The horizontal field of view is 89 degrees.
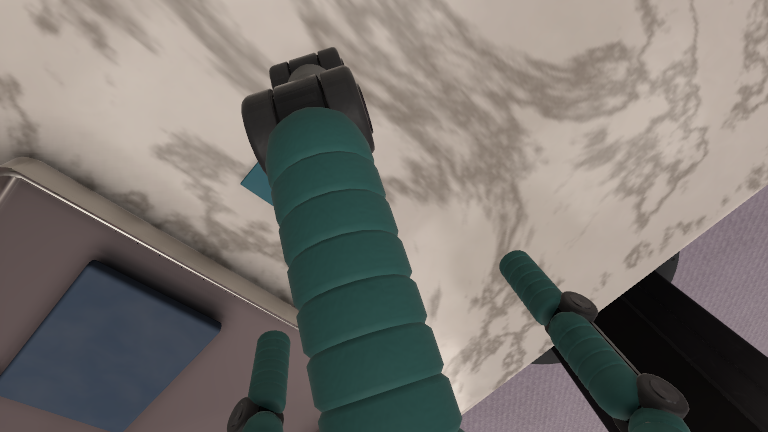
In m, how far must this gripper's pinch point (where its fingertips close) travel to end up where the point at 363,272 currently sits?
0.131

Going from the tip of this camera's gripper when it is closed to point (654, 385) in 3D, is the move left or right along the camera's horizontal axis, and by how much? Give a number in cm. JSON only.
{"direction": "right", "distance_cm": 8.9}

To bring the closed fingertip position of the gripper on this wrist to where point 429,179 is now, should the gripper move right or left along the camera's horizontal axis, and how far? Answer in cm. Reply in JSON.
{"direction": "right", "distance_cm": 4.8}

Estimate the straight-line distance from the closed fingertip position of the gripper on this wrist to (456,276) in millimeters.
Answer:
274

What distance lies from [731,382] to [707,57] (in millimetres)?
509

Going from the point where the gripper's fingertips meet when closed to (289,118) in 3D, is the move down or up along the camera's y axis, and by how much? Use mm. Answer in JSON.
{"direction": "up", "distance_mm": 26}

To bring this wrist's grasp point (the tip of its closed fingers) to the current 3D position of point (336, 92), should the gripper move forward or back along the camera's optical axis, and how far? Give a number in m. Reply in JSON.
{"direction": "back", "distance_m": 0.118}

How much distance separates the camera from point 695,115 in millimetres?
382

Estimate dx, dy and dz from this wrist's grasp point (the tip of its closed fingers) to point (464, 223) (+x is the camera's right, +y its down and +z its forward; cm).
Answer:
(8.7, -0.5, 22.3)

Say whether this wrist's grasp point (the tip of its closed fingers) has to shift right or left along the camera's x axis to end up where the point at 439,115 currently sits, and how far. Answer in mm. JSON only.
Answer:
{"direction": "right", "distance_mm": 53}

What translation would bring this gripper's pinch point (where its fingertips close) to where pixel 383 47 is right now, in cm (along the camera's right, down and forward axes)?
(0.4, -14.5, 13.2)

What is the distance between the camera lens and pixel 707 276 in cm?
119.7

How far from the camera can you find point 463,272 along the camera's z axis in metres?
0.429

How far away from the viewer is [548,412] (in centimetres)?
140.5

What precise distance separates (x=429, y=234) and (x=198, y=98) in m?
0.240

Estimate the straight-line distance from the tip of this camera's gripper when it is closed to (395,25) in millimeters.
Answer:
204

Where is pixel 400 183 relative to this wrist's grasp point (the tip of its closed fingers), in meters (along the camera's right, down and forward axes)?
(0.020, -0.043, 0.190)

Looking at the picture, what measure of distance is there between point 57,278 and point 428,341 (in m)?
0.425

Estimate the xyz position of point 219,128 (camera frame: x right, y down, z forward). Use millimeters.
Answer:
(-134, -71, 317)

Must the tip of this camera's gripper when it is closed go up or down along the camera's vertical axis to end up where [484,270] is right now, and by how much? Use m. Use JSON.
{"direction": "down", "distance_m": 0.048}
